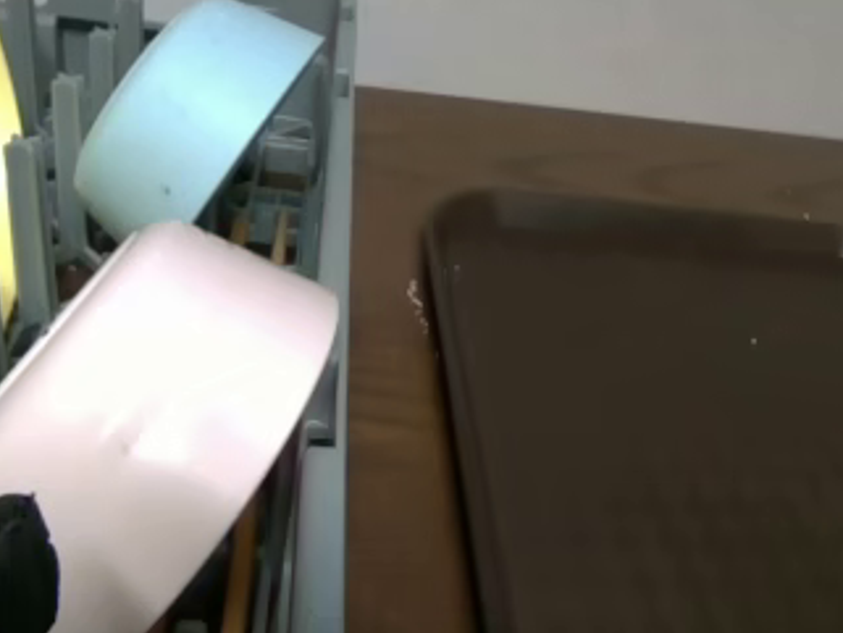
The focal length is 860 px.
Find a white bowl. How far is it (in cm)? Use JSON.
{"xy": [137, 418], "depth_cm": 16.4}
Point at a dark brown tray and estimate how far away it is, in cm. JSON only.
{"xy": [715, 366], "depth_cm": 39.7}
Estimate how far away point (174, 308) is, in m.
0.180
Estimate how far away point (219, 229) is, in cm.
40.5
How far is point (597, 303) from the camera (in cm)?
42.2
